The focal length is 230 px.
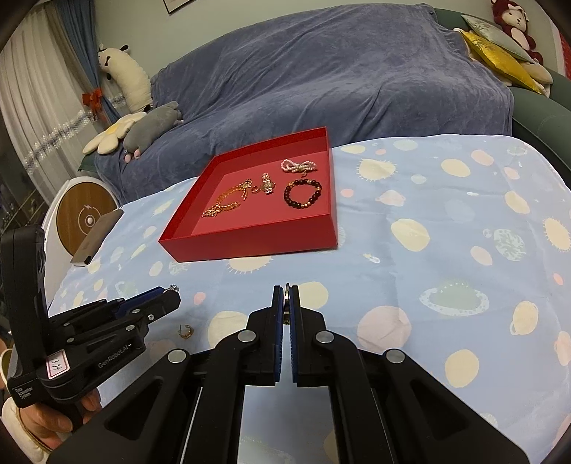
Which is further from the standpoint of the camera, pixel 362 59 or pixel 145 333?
pixel 362 59

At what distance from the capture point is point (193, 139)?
0.908m

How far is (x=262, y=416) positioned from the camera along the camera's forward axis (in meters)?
0.144

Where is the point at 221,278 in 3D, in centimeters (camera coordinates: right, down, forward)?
(-7.9, 5.8, 26.9)

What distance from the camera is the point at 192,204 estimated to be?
0.368 meters

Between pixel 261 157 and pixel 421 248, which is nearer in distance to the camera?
pixel 421 248

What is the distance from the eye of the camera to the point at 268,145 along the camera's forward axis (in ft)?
1.360

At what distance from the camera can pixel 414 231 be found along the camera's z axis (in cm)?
23.0

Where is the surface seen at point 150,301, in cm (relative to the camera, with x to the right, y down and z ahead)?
(-11.0, 5.7, 15.5)

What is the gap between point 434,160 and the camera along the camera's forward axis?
303 mm

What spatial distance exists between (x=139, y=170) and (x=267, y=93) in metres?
0.789

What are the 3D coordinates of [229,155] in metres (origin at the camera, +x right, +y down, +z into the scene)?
(-0.114, -0.158, 0.439)

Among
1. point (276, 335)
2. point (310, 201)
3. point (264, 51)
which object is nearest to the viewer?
point (276, 335)

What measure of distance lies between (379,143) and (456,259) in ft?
0.919

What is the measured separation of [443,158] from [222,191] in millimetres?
410

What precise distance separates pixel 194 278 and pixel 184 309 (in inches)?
1.91

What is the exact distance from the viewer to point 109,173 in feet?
3.394

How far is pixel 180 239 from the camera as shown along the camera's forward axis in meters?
0.273

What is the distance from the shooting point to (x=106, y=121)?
1.200 meters

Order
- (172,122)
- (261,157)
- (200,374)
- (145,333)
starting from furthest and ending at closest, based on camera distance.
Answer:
(172,122) → (261,157) → (145,333) → (200,374)

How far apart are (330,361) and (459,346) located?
155 millimetres

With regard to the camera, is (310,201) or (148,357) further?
(310,201)

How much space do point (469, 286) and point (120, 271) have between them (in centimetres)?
53.7
